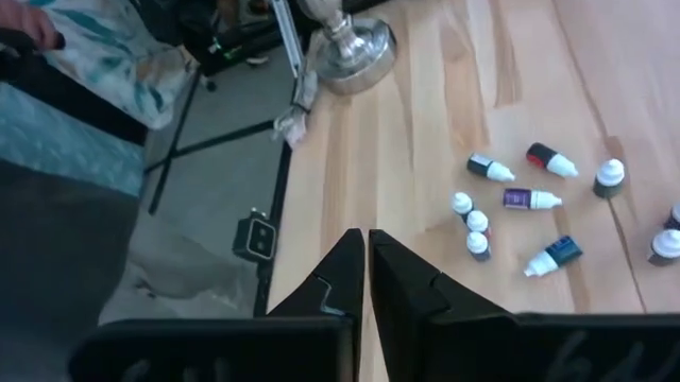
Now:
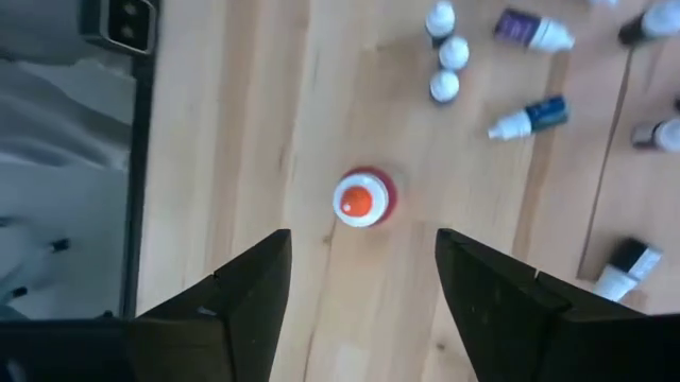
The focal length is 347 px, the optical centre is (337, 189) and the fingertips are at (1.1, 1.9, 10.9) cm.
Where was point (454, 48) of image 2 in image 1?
[474, 217]
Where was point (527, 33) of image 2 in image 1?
[525, 198]
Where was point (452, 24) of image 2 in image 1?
[470, 204]
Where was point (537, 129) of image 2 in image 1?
[563, 264]
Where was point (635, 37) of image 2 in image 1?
[604, 191]
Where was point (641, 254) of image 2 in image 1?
out of view
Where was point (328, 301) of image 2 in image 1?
out of view
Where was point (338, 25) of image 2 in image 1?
[397, 221]
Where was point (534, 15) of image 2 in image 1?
[526, 189]
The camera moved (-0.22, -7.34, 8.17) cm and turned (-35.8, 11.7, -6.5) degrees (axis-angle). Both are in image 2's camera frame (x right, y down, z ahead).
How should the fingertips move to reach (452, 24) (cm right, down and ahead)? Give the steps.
Same point in image 1: (470, 204)
Lens distortion: small
Corrected for the turn = (470, 204) rotated by (35.8, -11.7, 6.5) degrees = (418, -18)
Shift in y = -18 - 24 = -42 px
Pixels from centre = -18 - 189 = -207 px
Depth = (focal length * move down - pixels from centre * move ahead) / shift = (347 * (-7.34) - (-207) * 8.17) / (-42) = (-2546.98 - (-1691.19)) / (-42) = -855.79 / (-42) = 20.4 cm
Right of the camera = (x - centre x) * depth / focal length = (452 - 337) * 20.4 / 347 = 6.8 cm
Down from the camera = (y - centre y) * depth / focal length = (24 - 189) * 20.4 / 347 = -9.7 cm
From the fingertips = (right, down, depth) - fingertips = (6.8, -9.7, 20.4) - (1.1, 1.9, 10.9) = (5.7, -11.6, 9.5) cm
Between the fingers? no
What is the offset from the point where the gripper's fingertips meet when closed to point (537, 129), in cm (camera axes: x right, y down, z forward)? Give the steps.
Same point in image 1: (563, 264)
Lens distortion: small
Corrected for the turn = (563, 264) rotated by (35.8, -11.7, 6.5) degrees = (482, 62)
Shift in y = 62 - 129 = -67 px
Pixels from centre = 62 - 189 = -127 px
Depth = (focal length * move down - pixels from centre * move ahead) / shift = (347 * (-7.34) - (-127) * 8.17) / (-67) = (-2546.98 - (-1037.59)) / (-67) = -1509.39 / (-67) = 22.5 cm
Right of the camera = (x - centre x) * depth / focal length = (537 - 337) * 22.5 / 347 = 13.0 cm
Down from the camera = (y - centre y) * depth / focal length = (129 - 189) * 22.5 / 347 = -3.9 cm
From the fingertips = (right, down, depth) - fingertips = (13.0, -3.9, 22.5) - (1.1, 1.9, 10.9) = (11.9, -5.8, 11.6) cm
Between the fingers? no
